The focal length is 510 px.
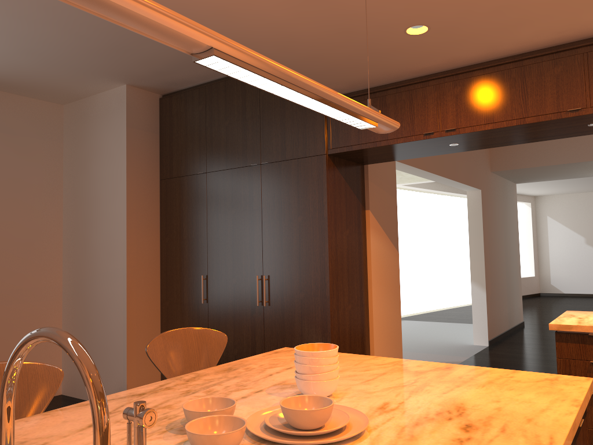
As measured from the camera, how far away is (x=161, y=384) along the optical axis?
5.83ft

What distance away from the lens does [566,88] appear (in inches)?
121

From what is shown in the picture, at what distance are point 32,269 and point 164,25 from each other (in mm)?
4690

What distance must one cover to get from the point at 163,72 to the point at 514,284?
705cm

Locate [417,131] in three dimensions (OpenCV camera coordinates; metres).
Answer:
(0.85, -0.64, 3.60)

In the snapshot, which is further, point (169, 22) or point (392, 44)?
point (392, 44)

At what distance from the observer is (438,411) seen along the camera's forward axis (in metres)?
1.40

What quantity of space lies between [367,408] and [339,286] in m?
2.62

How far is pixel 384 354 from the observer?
4.55m

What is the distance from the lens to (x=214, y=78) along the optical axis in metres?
4.73

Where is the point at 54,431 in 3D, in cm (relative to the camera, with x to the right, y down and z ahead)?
(-62, 53, 131)

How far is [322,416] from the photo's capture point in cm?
124

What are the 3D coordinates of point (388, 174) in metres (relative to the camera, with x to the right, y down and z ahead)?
(0.87, -0.45, 4.84)

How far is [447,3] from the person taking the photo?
258 cm

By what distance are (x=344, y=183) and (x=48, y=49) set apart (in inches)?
100

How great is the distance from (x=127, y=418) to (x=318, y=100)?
1050 mm

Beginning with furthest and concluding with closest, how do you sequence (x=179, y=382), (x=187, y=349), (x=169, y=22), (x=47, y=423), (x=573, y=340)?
(x=573, y=340) → (x=187, y=349) → (x=179, y=382) → (x=47, y=423) → (x=169, y=22)

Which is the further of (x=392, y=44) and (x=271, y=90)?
(x=392, y=44)

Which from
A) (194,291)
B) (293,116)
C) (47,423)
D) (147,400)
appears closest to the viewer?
(47,423)

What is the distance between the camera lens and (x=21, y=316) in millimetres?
4963

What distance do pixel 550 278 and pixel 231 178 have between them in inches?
539

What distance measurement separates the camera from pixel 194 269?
188 inches

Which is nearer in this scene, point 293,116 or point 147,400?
point 147,400
